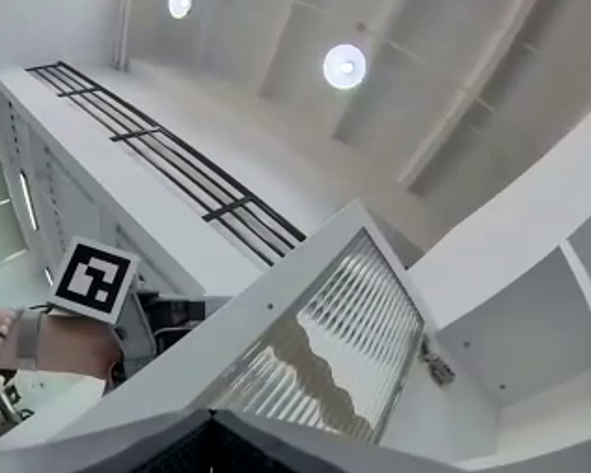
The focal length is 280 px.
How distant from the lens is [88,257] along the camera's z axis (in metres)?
0.19

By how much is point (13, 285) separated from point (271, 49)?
6512 mm

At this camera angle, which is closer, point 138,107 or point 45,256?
point 138,107

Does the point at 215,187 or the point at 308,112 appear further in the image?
the point at 308,112

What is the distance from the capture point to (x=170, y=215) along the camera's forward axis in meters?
1.99

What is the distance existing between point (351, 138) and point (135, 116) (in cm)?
319.0

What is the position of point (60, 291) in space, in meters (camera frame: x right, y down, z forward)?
(-0.183, 0.040, 0.169)

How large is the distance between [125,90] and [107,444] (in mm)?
5126

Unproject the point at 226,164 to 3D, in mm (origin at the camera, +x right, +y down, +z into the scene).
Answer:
(-793, -875, 3294)

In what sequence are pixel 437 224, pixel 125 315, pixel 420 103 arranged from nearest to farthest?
pixel 125 315, pixel 420 103, pixel 437 224

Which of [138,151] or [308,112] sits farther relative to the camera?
[308,112]

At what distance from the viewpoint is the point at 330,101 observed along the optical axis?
424.2 cm

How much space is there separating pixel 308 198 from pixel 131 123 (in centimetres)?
239.2

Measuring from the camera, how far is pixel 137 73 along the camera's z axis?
4.35m

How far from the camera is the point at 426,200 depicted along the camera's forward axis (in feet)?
14.46

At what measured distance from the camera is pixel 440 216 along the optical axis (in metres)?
4.38

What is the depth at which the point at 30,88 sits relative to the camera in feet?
8.35

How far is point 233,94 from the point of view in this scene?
14.829ft

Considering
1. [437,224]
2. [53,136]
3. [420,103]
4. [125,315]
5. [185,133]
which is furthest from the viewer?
[437,224]

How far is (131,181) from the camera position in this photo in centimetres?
206.9

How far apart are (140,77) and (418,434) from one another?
229.22 inches

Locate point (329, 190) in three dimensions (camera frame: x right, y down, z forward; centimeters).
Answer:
(44.6, -60.0, 382.8)

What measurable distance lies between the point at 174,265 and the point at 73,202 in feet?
7.21
